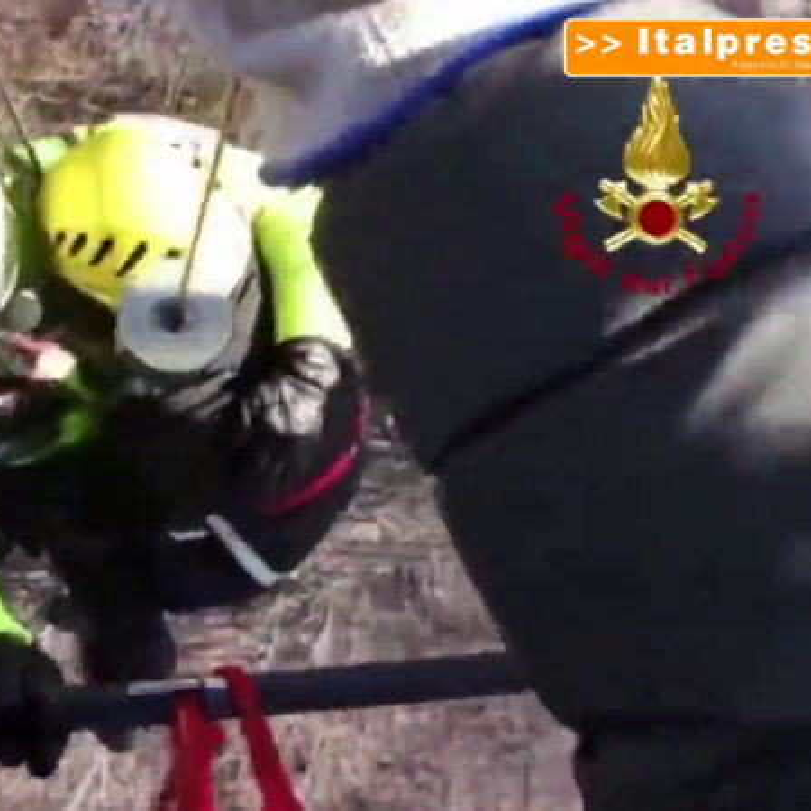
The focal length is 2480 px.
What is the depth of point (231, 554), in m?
3.050
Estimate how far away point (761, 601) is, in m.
1.593
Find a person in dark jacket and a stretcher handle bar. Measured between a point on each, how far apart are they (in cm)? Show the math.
Person in dark jacket: pixel (181, 391), depth ≈ 285.9 cm
Stretcher handle bar: pixel (123, 701), depth ≈ 247.0 cm
Offset across the image ≈ 31.7 cm
Depth offset = 285.9 - 247.0 = 38.9 cm
Distance = sqrt(offset across the image^2 + depth offset^2) = sqrt(31.7^2 + 38.9^2) = 50.2 cm
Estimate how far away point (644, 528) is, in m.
1.625
